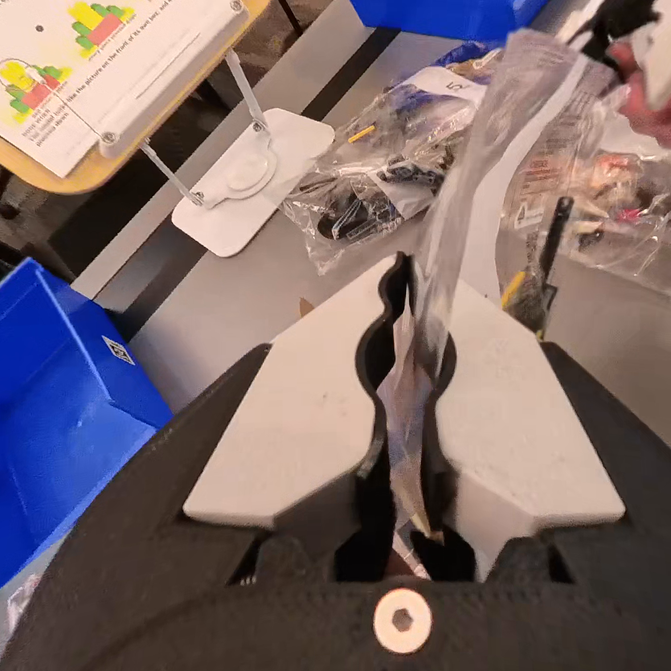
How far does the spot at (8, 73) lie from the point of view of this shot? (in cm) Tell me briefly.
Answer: The distance from the camera to the spot at (8, 73) is 46.4 cm.
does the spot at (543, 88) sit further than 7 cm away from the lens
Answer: yes
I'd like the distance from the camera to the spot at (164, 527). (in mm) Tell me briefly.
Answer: Along the camera's viewing axis, the spot at (164, 527) is 69 mm out.
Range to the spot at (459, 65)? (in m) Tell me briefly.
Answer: Seen from the camera, the spot at (459, 65) lies at a depth of 0.490 m.
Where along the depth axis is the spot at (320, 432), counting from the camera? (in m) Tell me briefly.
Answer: The spot at (320, 432) appears at a camera distance of 0.078 m.
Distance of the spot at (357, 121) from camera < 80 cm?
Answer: yes
